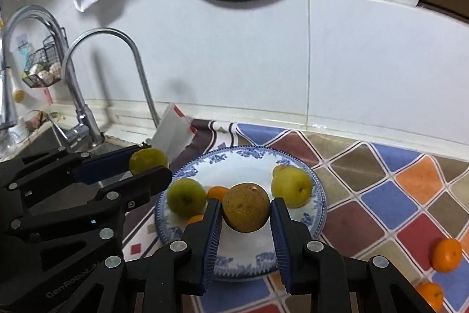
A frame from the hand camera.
A grasp on the yellow-green apple at <291, 186> requires a jaw opening of about 2.0 inches.
Seen from the camera, of the green apple at <186, 196> and the brownish pear the further one is the green apple.
The plate has a depth from the camera of 13.8 inches.
